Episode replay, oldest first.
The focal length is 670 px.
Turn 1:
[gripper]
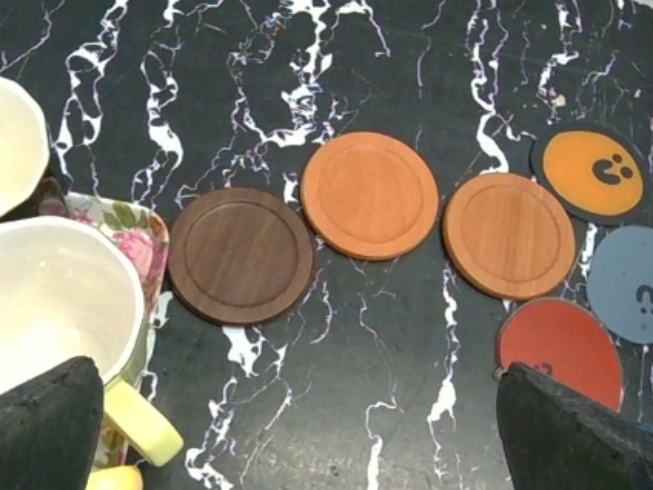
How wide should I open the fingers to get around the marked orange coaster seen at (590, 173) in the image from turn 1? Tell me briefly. About 8 cm.
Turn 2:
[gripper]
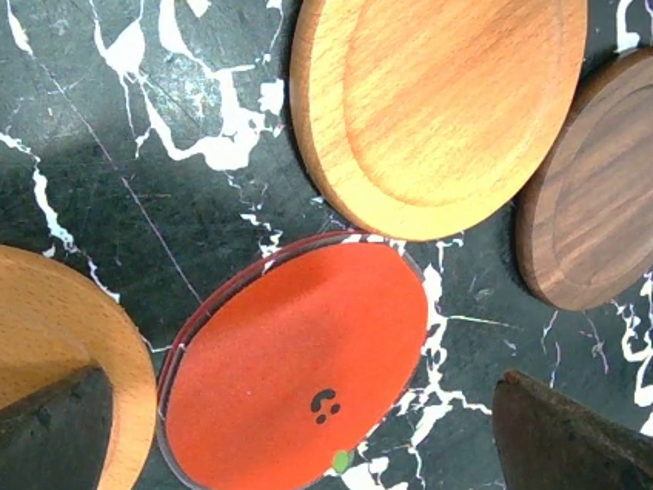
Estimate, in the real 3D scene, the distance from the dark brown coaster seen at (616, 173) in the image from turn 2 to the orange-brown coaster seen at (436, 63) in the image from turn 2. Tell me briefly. Just about 9 cm.
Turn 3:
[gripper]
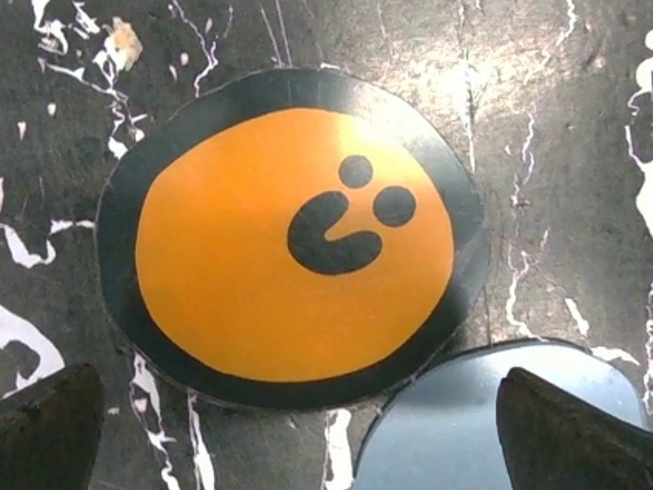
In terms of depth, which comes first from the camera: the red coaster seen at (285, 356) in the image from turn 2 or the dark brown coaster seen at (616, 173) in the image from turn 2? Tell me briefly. The red coaster is closer to the camera.
